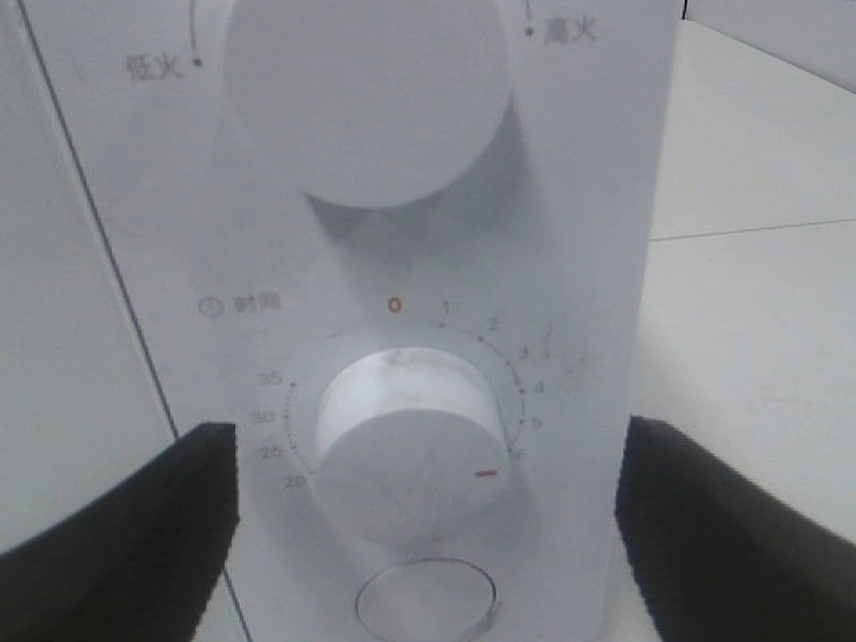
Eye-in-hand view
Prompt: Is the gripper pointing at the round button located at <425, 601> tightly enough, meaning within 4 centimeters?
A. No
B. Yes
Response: A

